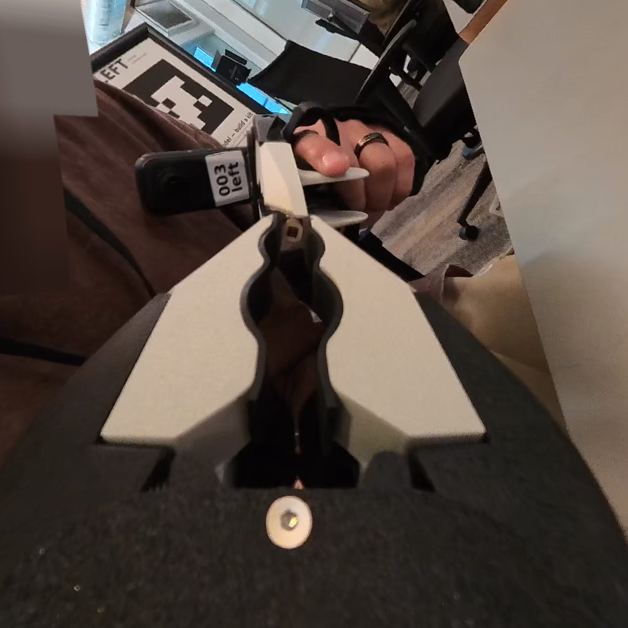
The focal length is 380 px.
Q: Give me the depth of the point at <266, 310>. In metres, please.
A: Somewhere near 0.109 m.
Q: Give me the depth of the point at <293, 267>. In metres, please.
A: Somewhere near 0.314 m.
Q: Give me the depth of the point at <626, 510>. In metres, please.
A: Somewhere near 0.143 m.
